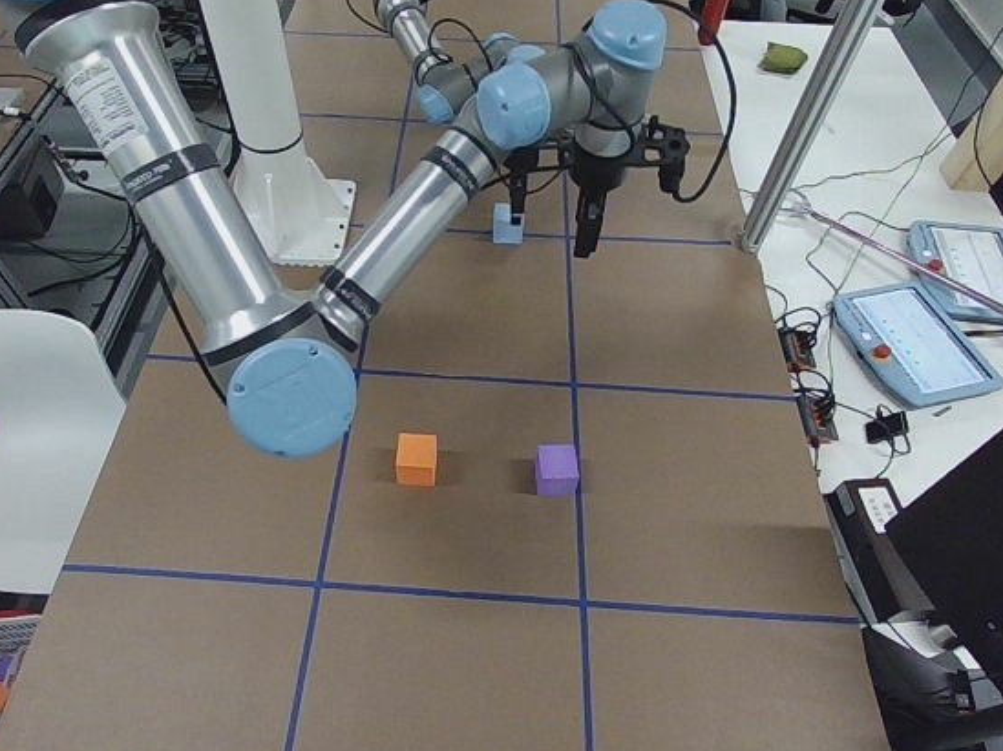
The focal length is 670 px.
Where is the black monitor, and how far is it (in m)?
(967, 541), 0.869 m
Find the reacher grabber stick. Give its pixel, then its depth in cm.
(797, 201), 168.0 cm
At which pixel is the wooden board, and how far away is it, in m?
(998, 132), 1.597 m
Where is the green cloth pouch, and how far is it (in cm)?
(779, 57), 201.8 cm
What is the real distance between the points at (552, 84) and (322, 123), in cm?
118.2
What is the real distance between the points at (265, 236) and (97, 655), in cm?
85.5
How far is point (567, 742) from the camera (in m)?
0.896
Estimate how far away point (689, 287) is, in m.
1.371
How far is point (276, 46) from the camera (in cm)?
113.7
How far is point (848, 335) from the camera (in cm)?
141.2
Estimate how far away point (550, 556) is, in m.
1.044
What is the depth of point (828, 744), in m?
0.892
